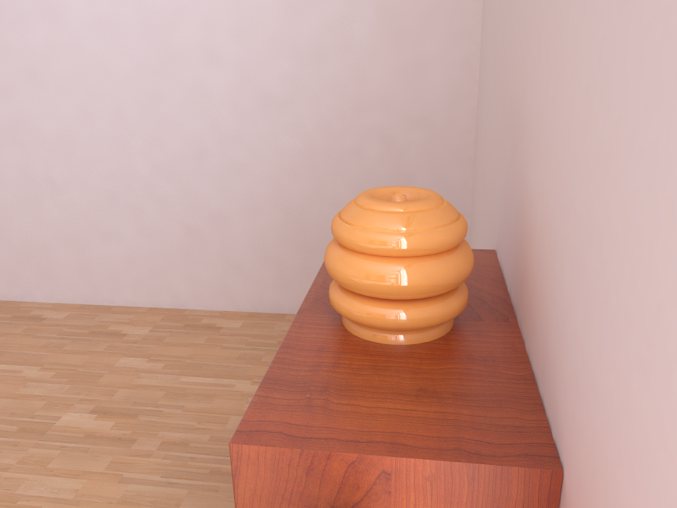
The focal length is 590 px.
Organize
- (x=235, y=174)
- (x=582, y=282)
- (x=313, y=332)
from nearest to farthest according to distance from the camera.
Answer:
(x=582, y=282)
(x=313, y=332)
(x=235, y=174)

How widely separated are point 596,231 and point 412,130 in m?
1.72

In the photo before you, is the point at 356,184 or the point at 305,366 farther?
the point at 356,184

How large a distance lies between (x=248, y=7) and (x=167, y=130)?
0.59 meters

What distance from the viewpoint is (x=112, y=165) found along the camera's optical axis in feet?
8.16

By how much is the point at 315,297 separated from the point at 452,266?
1.12 ft

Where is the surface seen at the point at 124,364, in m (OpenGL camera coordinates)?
(-0.80, -0.41, -2.19)

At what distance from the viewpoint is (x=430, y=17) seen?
2112mm

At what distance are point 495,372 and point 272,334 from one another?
62.8 inches

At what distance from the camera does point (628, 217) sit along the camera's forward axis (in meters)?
0.49

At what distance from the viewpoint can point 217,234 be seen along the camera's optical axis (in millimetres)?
2518

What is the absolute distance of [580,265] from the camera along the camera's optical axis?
0.64 m

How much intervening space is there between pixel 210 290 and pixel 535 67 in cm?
193

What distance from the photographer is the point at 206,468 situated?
5.36 ft

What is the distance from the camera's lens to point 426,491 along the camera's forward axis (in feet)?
2.39

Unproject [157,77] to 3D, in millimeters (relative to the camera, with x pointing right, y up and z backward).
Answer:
(-720, 702, -2336)

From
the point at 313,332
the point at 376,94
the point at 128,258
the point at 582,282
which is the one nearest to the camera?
the point at 582,282

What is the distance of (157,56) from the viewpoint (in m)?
2.31

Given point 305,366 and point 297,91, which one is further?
point 297,91

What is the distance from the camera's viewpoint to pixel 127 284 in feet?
8.75

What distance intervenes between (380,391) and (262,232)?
1.70 metres

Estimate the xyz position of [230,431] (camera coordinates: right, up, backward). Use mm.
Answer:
(-330, -542, -1792)

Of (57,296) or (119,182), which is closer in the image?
(119,182)
